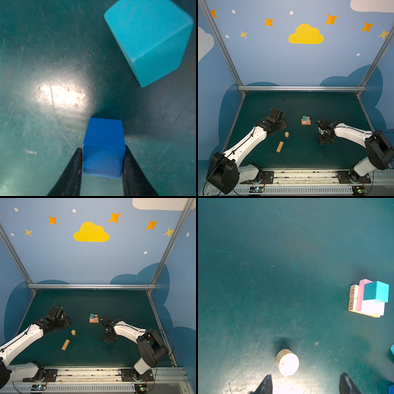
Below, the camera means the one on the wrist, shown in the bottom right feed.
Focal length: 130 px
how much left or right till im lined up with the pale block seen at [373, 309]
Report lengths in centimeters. That's 13.5 centimeters to the right.
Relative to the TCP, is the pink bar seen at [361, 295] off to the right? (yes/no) Yes
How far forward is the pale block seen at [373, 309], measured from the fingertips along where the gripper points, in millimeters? The pale block seen at [373, 309]: 166 millimeters.
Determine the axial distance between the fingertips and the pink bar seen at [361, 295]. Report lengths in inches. 6.8 inches more.
